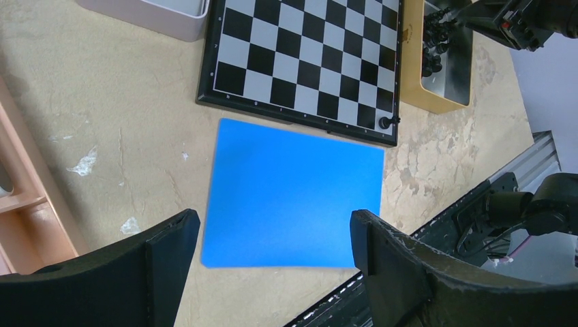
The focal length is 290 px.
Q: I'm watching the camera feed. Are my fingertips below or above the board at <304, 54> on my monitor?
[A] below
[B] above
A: A
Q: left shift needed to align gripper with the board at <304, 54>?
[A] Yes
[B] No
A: B
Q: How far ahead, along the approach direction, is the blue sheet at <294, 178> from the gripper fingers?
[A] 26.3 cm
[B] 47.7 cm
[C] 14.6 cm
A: C
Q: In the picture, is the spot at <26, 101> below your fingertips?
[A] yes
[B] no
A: B
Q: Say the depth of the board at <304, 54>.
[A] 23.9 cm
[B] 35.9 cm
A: B
